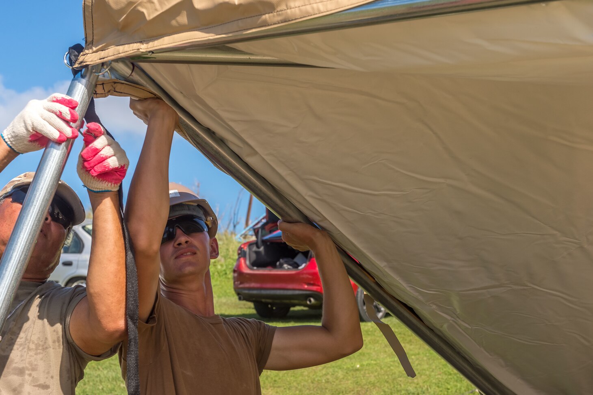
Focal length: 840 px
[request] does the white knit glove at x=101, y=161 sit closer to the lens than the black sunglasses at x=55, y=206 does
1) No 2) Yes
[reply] 2) Yes
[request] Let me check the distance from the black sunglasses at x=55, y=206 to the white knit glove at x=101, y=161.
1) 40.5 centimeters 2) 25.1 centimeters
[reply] 1) 40.5 centimeters
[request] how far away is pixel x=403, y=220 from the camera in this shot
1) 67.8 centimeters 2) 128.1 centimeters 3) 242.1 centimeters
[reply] 3) 242.1 centimeters
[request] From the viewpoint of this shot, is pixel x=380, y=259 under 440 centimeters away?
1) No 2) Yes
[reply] 2) Yes
